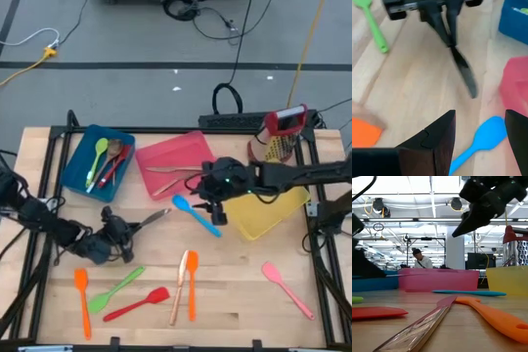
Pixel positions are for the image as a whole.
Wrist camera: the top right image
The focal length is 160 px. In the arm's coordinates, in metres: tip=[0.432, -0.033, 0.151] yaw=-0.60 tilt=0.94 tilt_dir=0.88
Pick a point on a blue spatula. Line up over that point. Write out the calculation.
Blue spatula: pixel (484, 137)
Spot straight below the gripper: (459, 155)
Offset right in the picture ≈ 0.037 m
Offset up in the picture ≈ 0.027 m
Picture right, in the arm's axes = (cos(yaw), sin(yaw)) = (cos(-0.60), sin(-0.60)) = (0.825, -0.565)
Picture up, in the arm's axes = (-sin(yaw), cos(yaw)) = (0.565, 0.825)
Move = offset right · picture right + offset up · picture up = 0.037 · (0.825, -0.565) + 0.027 · (0.565, 0.825) = (0.046, 0.001) m
New position = tip + move = (0.432, -0.033) + (0.046, 0.001) = (0.478, -0.032) m
Length of the move = √(0.046² + 0.001²) = 0.046 m
Lined up to begin with (within 0.02 m)? 0.046 ≥ 0.02, so no
